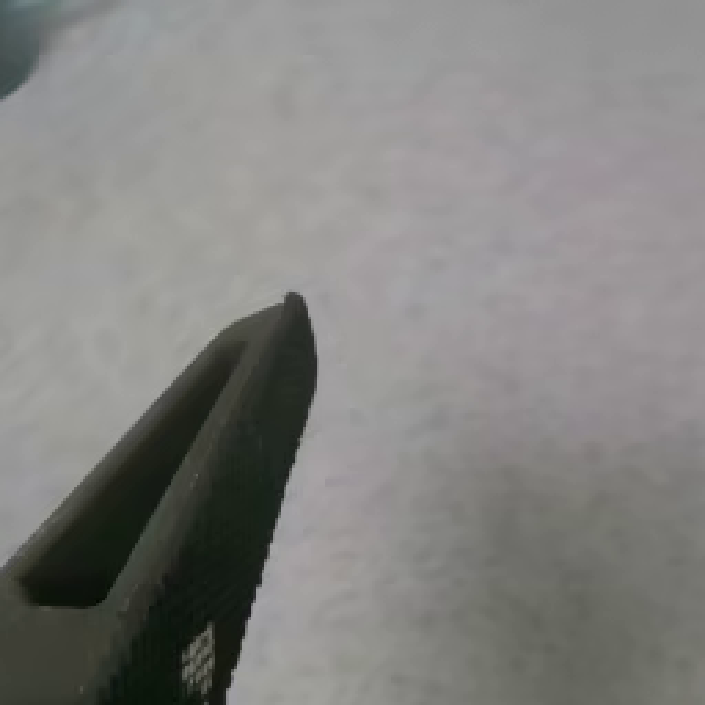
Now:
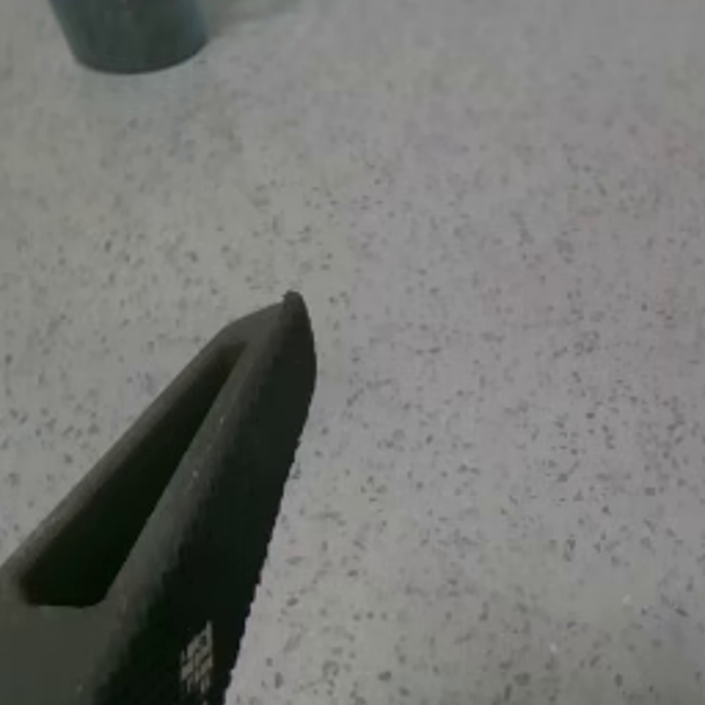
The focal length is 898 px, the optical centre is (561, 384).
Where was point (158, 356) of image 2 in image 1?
[57, 465]
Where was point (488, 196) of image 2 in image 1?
[342, 252]
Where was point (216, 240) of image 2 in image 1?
[89, 326]
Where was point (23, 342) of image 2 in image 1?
out of view
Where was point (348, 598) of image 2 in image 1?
[256, 686]
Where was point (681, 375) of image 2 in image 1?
[518, 444]
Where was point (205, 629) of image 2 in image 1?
on the gripper
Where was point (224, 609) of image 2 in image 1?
on the gripper
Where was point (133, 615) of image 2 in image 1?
on the gripper
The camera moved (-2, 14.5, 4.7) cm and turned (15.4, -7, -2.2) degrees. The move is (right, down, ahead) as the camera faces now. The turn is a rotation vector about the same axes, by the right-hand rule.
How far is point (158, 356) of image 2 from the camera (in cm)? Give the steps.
Same point in image 1: (57, 465)
Lens distortion: small
Corrected for the turn = (57, 465) rotated by (-15.4, 7, 2.2) degrees = (162, 690)
Disparity in y = 690 - 356 = 334 px
Pixels from centre = 690 - 384 = 306 px
Depth = (focal length * move down - pixels from centre * move ahead) / disparity = (898 * 14.5 - 306 * 4.7) / 334 = (13021 - 1438.2) / 334 = 11582.8 / 334 = 34.7 cm
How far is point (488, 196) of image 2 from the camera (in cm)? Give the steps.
Same point in image 1: (342, 252)
Lens distortion: small
Corrected for the turn = (342, 252) rotated by (-15.4, 7, 2.2) degrees = (457, 489)
Disparity in y = 489 - 196 = 293 px
Pixels from centre = 489 - 384 = 105 px
Depth = (focal length * move down - pixels from centre * move ahead) / disparity = (898 * 14.5 - 105 * 4.7) / 293 = (13021 - 493.5) / 293 = 12527.5 / 293 = 42.8 cm
